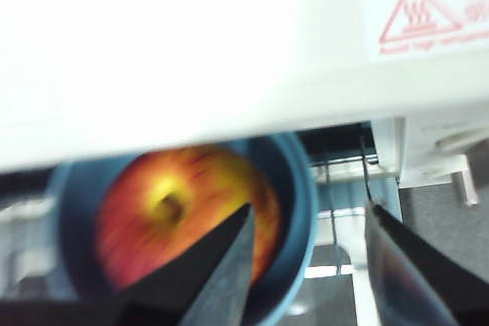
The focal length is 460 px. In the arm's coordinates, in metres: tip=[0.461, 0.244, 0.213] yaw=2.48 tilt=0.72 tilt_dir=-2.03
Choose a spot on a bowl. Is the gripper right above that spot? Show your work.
Bowl: pixel (296, 200)
Going straight down, the gripper lands at: (355, 250)
Gap right in the picture: about -0.019 m
Gap up in the picture: about 0.017 m
Picture right, in the arm's axes = (cos(yaw), sin(yaw)) = (cos(2.48), sin(2.48)) = (-0.789, 0.614)
Picture up, in the arm's axes = (-sin(yaw), cos(yaw)) = (-0.614, -0.789)
Move = gap right * picture right + gap up * picture up = -0.019 * (-0.789, 0.614) + 0.017 * (-0.614, -0.789) = (0.005, -0.025) m
New position = tip + move = (0.461, 0.244) + (0.005, -0.025) = (0.466, 0.219) m
Distance to move = sqrt(0.005^2 + (-0.025)^2) = 0.025 m
Lined up (within 0.02 m)? 0.025 >= 0.02, so no
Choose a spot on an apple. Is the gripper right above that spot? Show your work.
Apple: pixel (175, 209)
Going straight down, the gripper lands at: (355, 250)
Gap right in the picture: about -0.063 m
Gap up in the picture: about 0.009 m
Picture right, in the arm's axes = (cos(yaw), sin(yaw)) = (cos(2.48), sin(2.48)) = (-0.789, 0.614)
Picture up, in the arm's axes = (-sin(yaw), cos(yaw)) = (-0.614, -0.789)
Move = gap right * picture right + gap up * picture up = -0.063 * (-0.789, 0.614) + 0.009 * (-0.614, -0.789) = (0.044, -0.046) m
New position = tip + move = (0.461, 0.244) + (0.044, -0.046) = (0.505, 0.198) m
Distance to move = sqrt(0.044^2 + (-0.046)^2) = 0.064 m
Lined up (within 0.02 m)? 0.064 >= 0.02, so no
